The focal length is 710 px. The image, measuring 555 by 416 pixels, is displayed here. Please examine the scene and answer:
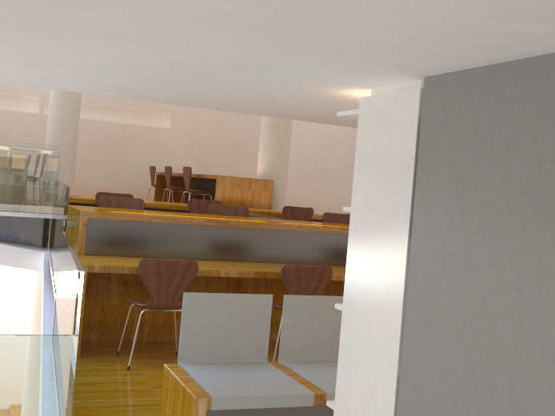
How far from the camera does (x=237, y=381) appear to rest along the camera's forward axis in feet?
10.3

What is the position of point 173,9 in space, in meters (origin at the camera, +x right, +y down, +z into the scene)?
(-0.22, -0.41, 1.45)

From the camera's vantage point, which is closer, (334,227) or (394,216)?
(394,216)

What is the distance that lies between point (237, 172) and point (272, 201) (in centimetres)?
377

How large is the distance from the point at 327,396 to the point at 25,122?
9420 mm

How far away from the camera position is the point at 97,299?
16.6ft

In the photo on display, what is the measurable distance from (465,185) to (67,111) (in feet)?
28.2

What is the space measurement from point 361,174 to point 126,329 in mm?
3300

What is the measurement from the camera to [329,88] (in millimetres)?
2385

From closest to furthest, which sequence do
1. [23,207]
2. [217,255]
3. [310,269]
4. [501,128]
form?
[501,128] < [310,269] < [217,255] < [23,207]

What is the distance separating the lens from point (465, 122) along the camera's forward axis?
1843 millimetres

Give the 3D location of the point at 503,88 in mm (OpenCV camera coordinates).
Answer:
(545, -290, 1717)

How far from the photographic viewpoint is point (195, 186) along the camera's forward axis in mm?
11868

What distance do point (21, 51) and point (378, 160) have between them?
115cm

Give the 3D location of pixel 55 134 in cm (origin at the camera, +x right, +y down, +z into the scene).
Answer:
(-305, -101, 962)

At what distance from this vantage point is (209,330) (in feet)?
11.2

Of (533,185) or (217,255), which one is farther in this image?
(217,255)

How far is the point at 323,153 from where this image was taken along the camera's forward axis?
38.4 ft

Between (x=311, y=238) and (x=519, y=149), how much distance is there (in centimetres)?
412

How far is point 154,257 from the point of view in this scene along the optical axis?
5249 millimetres

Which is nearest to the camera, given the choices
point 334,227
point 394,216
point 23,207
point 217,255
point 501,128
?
point 501,128

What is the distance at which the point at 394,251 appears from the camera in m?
2.11

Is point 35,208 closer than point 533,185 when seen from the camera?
No
